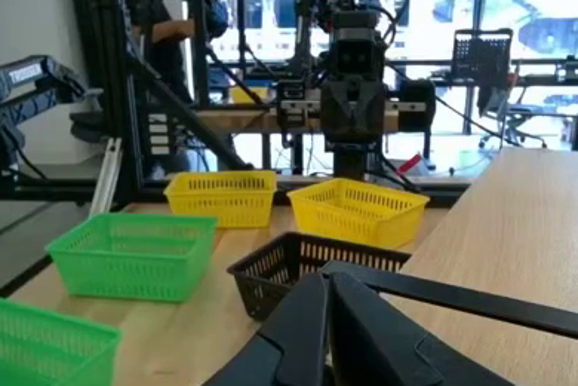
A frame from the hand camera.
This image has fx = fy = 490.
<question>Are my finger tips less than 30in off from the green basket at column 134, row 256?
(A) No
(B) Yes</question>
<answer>(B) Yes</answer>
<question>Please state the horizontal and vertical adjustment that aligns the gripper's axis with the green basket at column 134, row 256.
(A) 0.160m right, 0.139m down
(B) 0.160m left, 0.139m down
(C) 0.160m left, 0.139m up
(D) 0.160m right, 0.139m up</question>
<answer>(B) 0.160m left, 0.139m down</answer>
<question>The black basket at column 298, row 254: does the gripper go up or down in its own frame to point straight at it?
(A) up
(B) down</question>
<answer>(B) down</answer>
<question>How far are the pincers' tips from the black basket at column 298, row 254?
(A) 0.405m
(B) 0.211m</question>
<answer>(A) 0.405m</answer>
